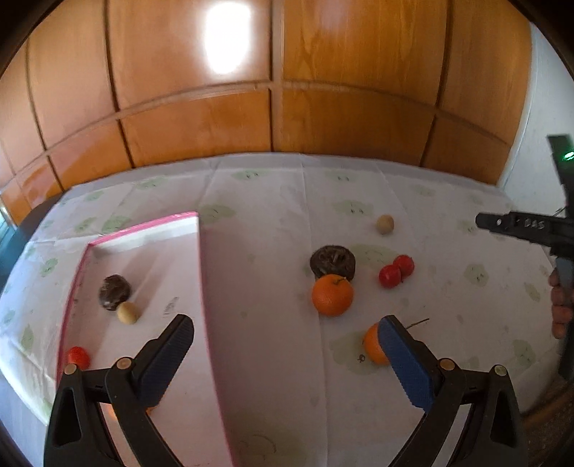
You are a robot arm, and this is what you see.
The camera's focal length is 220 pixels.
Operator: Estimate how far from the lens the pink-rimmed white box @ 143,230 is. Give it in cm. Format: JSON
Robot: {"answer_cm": 24.8}
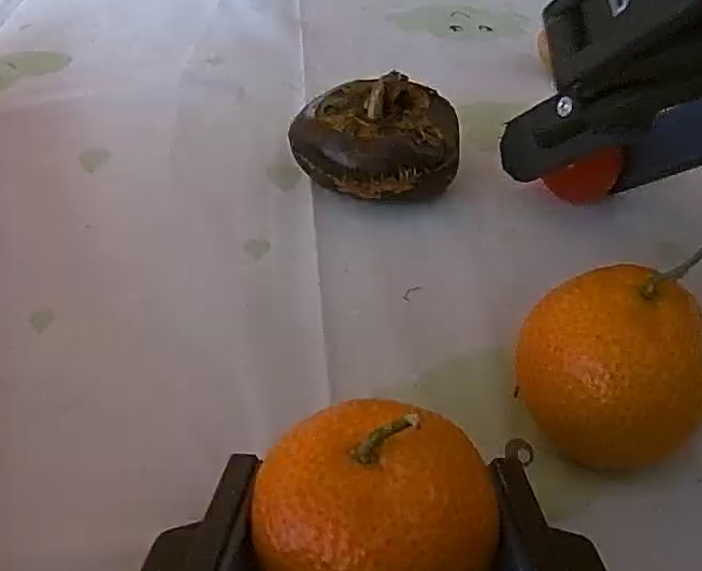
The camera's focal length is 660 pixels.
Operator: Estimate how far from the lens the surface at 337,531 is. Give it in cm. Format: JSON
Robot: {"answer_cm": 8.6}
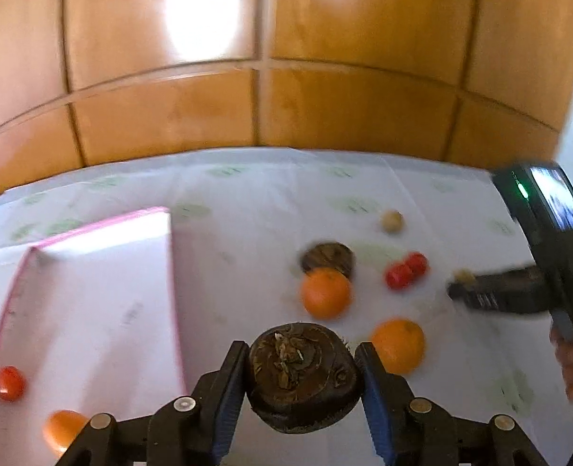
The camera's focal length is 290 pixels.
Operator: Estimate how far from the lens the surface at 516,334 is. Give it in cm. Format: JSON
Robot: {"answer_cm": 20.8}
